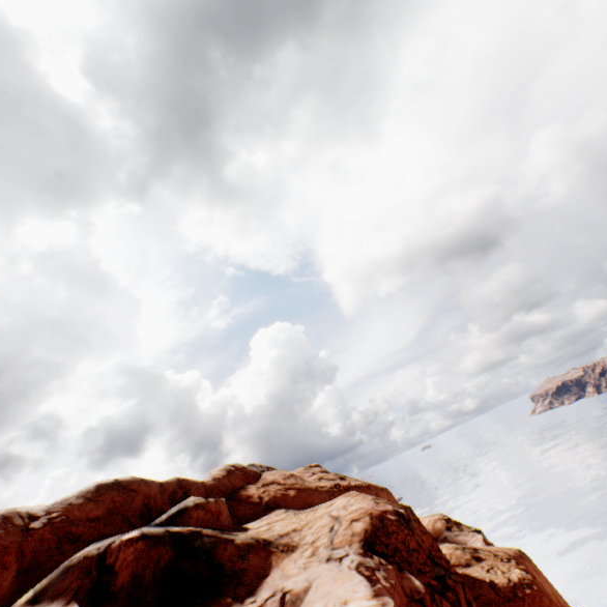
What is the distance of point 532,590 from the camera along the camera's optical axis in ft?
65.9

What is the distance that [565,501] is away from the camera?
230 ft

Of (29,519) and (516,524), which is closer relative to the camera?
(29,519)

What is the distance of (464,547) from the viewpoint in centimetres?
2592

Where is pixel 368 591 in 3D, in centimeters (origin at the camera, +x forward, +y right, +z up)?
(1313, 267, -1211)

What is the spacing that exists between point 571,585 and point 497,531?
30.5 metres

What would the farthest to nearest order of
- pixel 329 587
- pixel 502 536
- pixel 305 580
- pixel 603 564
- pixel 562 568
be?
pixel 502 536
pixel 562 568
pixel 603 564
pixel 305 580
pixel 329 587

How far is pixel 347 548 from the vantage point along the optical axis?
55.5ft

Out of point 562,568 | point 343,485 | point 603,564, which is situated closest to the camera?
point 343,485

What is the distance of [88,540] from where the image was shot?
62.9 ft

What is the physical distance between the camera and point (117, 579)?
1492 centimetres

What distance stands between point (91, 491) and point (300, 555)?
14.5 metres

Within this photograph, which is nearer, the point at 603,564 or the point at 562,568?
the point at 603,564

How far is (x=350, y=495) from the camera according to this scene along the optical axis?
77.2ft

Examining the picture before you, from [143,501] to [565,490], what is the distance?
312ft

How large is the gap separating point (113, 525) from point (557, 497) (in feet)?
307

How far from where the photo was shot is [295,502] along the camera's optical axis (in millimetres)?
29538

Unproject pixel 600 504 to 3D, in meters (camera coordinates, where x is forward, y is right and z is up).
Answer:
(61.65, 56.62, -39.35)

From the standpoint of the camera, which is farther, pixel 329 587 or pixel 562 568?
pixel 562 568

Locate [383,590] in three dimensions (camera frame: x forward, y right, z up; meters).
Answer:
(13.01, 3.28, -11.95)

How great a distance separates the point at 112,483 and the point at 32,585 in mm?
6176

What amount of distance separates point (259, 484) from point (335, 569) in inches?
699

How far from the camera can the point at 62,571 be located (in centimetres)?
1512
